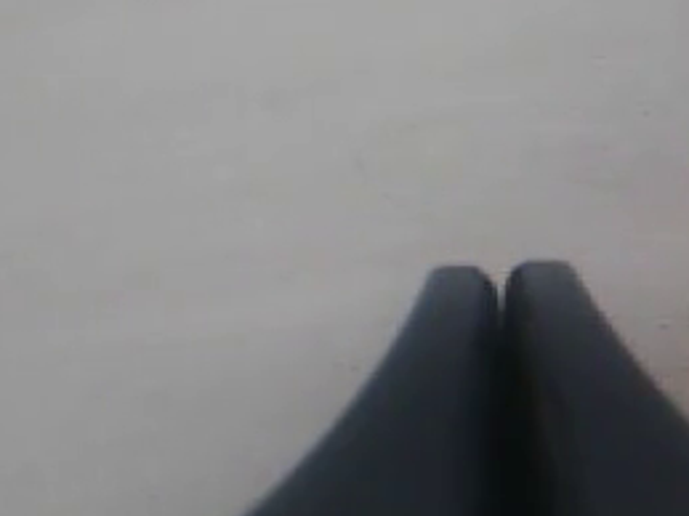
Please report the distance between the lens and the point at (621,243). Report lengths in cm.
39.8 cm.
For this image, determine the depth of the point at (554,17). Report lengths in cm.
51.6 cm.
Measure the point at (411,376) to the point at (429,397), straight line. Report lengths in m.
0.003 m.
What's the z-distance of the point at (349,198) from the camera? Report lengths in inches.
17.7 in.
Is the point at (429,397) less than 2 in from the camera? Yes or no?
No.
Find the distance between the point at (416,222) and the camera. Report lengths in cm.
43.2 cm.
